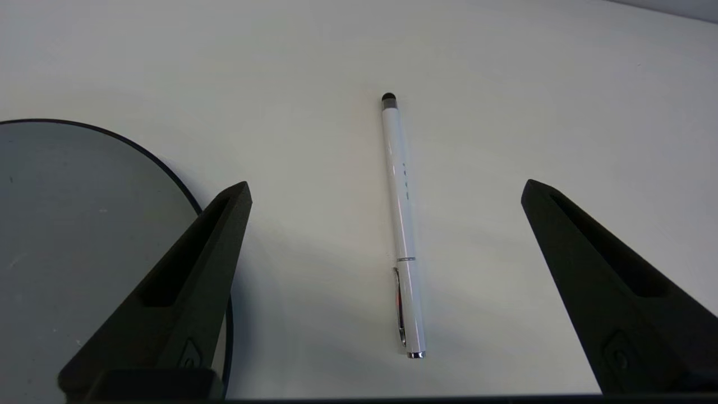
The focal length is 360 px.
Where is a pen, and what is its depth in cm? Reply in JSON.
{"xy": [405, 270], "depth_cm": 19.2}
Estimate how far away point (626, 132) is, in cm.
21.2
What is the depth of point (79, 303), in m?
0.19
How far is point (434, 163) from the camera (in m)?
0.21
